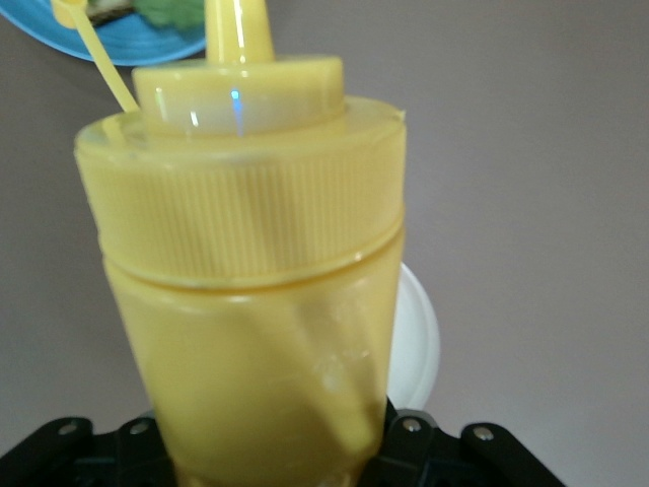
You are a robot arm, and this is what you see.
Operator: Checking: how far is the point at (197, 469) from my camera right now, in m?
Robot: The camera is 0.089 metres from the point at (197, 469).
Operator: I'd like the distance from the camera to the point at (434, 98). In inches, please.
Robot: That's 11.1 inches.
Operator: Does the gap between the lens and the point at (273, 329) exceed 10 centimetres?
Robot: No
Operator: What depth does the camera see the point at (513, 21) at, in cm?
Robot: About 27.6 centimetres.
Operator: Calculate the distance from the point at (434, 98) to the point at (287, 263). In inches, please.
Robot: My estimate is 9.8 inches.
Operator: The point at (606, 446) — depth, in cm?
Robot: About 35.9 centimetres from the camera.
